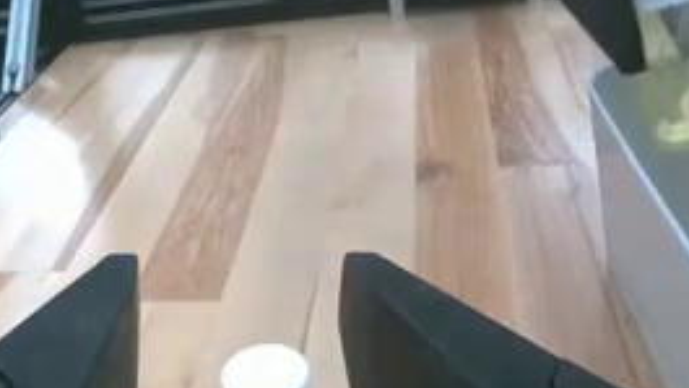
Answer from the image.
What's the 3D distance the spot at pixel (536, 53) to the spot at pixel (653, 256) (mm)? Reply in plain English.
Roughly 313 millimeters in a straight line.
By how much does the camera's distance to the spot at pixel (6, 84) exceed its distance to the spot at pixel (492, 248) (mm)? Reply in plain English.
The spot at pixel (6, 84) sits 259 millimeters further back.
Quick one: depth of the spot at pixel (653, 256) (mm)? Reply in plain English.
That's 318 millimeters.
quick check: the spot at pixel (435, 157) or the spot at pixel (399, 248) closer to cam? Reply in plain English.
The spot at pixel (399, 248) is nearer.
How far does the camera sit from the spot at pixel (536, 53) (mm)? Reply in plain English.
608 millimeters, roughly.
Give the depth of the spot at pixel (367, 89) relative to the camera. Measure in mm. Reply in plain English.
About 590 millimeters.
